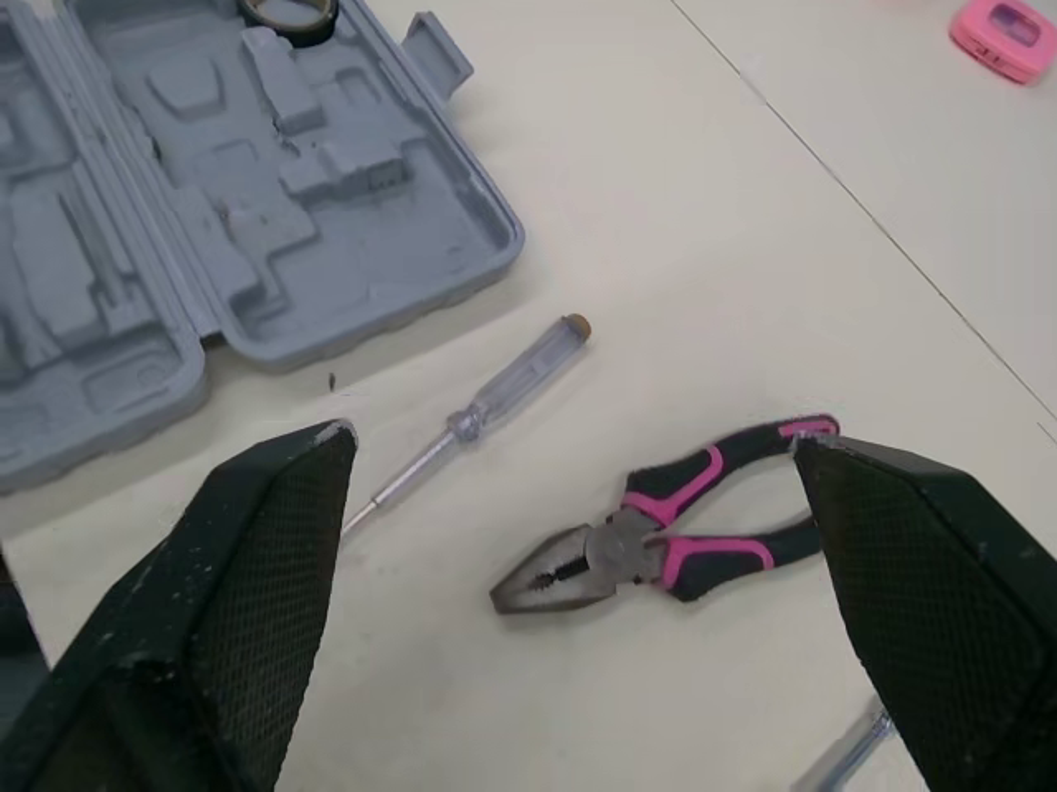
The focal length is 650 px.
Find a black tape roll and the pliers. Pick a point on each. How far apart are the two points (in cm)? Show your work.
Black tape roll: pixel (309, 33), depth ≈ 28.6 cm
Pliers: pixel (578, 568), depth ≈ 21.9 cm
Offset across the image ≈ 25.0 cm
Depth offset = 28.6 - 21.9 = 6.7 cm
Distance = sqrt(offset across the image^2 + depth offset^2) = sqrt(25.0^2 + 6.7^2) = 25.9 cm
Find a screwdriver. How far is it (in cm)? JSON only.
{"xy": [537, 363], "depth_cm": 25.2}
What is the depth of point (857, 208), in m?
0.334
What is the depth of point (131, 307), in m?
0.223
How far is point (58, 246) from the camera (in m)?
0.221
